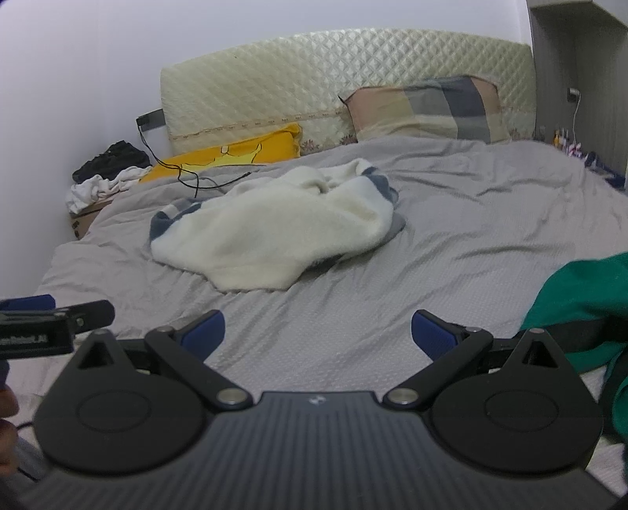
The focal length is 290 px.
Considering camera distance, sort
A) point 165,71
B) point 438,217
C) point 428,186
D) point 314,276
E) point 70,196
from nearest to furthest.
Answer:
point 314,276
point 438,217
point 428,186
point 70,196
point 165,71

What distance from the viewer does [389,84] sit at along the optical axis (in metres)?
1.07

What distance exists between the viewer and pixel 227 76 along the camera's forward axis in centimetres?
105.3

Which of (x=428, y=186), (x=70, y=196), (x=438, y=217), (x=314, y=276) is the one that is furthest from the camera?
(x=70, y=196)

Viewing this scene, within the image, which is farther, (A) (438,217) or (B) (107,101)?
(B) (107,101)

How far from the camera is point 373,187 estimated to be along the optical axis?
47.4 cm

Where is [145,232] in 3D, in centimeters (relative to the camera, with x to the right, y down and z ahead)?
(-42.5, -2.3, 62.7)

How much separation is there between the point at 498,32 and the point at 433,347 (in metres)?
1.69

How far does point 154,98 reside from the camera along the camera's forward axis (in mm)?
1139

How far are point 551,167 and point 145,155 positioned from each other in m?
1.71

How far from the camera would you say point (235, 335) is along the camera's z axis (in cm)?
32.4

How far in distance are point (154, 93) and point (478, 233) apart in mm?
1463

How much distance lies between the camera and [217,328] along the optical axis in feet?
0.38

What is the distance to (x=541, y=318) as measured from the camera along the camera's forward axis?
0.24 metres

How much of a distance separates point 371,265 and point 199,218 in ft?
1.06

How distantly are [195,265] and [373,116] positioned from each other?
0.85 m

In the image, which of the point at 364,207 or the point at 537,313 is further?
the point at 364,207

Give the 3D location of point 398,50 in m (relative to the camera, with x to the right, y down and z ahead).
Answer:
(0.338, -0.811, 1.005)

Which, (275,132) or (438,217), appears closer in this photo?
(438,217)

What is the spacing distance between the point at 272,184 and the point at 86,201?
3.164 ft

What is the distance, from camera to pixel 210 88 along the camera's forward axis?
107.0 centimetres

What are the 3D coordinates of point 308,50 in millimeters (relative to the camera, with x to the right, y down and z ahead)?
(-43, -799, 1023)

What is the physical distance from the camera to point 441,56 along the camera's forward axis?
3.284ft
